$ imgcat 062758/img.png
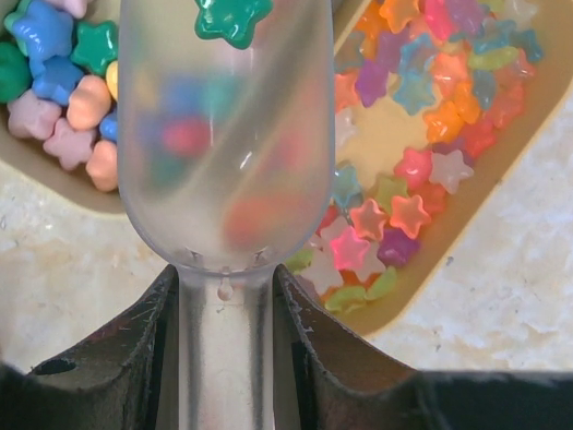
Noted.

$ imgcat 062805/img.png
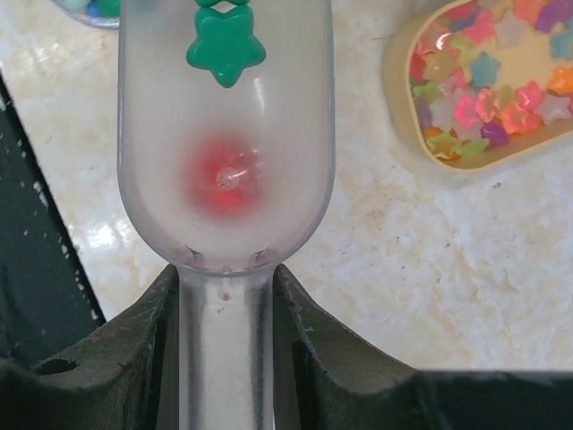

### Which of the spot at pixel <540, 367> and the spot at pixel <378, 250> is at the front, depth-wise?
The spot at pixel <378, 250>

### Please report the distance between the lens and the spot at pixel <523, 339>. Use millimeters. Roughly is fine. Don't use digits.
Four hundred thirteen millimetres

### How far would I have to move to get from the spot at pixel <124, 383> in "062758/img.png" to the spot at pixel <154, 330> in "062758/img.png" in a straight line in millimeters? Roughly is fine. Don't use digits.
Thirty millimetres

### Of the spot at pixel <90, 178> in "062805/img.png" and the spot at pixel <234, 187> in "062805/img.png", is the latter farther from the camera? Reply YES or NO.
NO

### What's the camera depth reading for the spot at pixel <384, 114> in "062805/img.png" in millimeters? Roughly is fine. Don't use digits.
Three hundred twenty-seven millimetres

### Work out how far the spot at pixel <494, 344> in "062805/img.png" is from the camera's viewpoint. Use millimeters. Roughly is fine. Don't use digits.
Four hundred nine millimetres

